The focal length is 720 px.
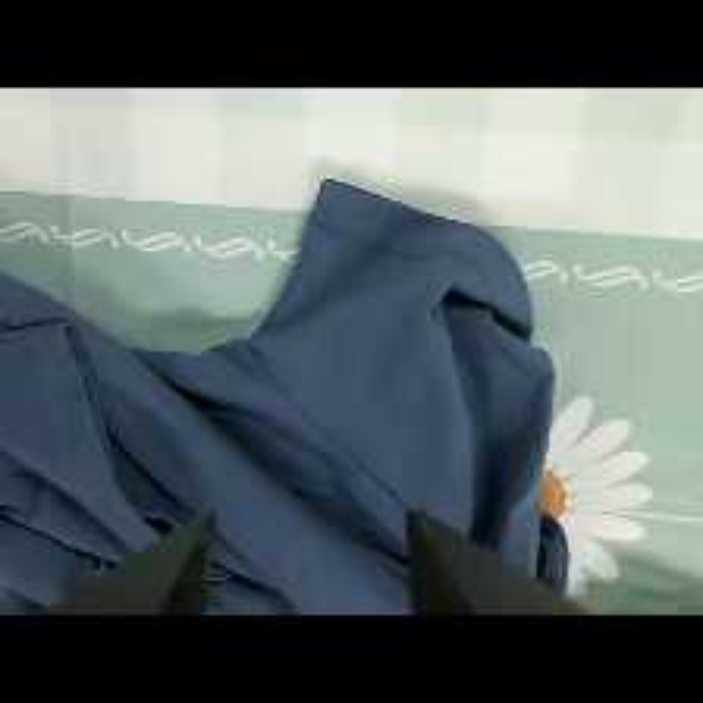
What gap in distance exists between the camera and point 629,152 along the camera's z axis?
0.319 metres

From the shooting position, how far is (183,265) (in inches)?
13.94

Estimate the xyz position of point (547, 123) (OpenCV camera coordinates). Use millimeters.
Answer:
(107, -118, 319)

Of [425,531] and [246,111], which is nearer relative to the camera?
[425,531]

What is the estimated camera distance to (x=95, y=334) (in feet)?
1.126

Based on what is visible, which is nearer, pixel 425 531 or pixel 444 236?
pixel 425 531

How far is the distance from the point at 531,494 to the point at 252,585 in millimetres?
147

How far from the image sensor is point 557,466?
362 mm

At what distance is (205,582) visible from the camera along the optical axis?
0.185 metres

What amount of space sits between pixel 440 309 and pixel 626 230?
0.097 m

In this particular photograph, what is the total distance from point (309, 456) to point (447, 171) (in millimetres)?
151

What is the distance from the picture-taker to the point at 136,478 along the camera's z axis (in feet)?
1.172

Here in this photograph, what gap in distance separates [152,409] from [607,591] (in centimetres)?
25.4

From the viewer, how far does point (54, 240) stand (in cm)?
35.8

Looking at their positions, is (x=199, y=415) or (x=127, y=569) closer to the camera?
(x=127, y=569)

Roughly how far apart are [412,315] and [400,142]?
0.084m

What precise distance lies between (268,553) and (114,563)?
0.080 meters

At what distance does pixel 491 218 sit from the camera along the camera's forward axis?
0.332 meters

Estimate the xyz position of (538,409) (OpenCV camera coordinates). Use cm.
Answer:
(10.5, 0.8, 32.5)

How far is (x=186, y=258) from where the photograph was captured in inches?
13.90

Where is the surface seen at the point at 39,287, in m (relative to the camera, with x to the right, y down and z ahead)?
(-0.135, -0.053, 0.366)
